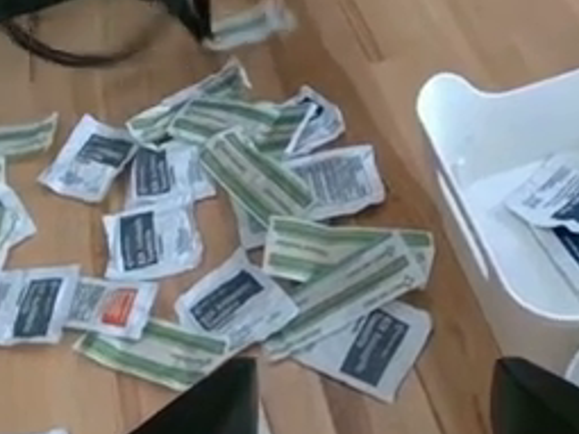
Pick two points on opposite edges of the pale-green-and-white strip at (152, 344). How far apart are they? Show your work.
True size ≈ 3.0 cm
Opposite edges: (142, 377), (160, 321)
Apparent size = √((160 − 142)² + (377 − 321)²) = 59 px
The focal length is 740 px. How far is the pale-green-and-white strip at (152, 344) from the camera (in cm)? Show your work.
Distance = focal length × true size ÷ apparent size = 740 × 3.0 ÷ 59 = 37.6 cm
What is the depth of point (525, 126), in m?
0.372
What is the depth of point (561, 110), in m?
0.368
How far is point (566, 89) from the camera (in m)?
0.360
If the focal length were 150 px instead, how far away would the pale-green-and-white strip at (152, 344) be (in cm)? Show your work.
Distance = focal length × true size ÷ apparent size = 150 × 3.0 ÷ 59 = 7.6 cm
